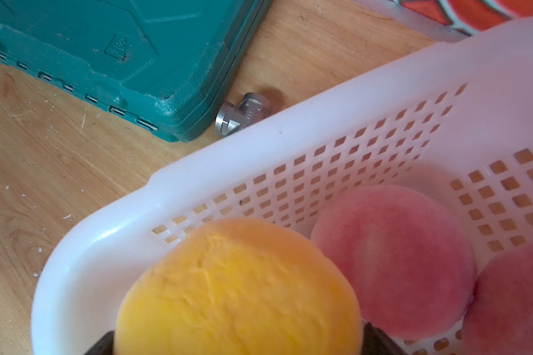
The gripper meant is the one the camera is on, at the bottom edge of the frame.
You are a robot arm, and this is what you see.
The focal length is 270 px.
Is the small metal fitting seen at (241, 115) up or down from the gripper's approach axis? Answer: up
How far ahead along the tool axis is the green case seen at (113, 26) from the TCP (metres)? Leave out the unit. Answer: 0.166
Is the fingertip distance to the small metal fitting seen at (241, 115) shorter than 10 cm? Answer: no
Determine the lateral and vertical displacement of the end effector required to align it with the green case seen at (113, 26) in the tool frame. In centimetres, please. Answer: left by 9.7, then up by 9.7
